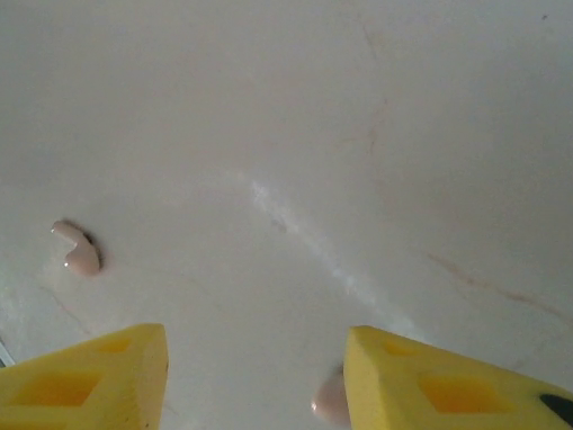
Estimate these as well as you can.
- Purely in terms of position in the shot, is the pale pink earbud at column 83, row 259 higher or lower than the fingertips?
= higher
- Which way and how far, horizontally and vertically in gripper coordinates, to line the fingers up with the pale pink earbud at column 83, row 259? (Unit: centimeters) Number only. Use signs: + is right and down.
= (-7.5, 4.3)
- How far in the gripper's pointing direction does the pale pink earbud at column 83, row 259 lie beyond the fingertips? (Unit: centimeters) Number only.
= 9.0
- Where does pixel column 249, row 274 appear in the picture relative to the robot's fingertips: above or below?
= above
